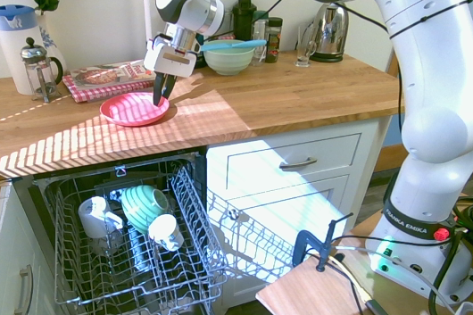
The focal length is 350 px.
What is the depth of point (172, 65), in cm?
99.9
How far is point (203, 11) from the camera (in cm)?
84.7
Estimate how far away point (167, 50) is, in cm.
95.0
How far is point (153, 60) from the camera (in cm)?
92.7
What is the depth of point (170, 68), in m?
0.998
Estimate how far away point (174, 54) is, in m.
0.988
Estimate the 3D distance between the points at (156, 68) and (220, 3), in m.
0.230
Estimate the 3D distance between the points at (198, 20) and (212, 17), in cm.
3.9
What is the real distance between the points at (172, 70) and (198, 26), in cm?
16.7
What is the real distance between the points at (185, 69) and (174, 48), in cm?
9.3
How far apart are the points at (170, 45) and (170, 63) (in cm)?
4.9
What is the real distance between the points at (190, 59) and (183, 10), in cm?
24.3
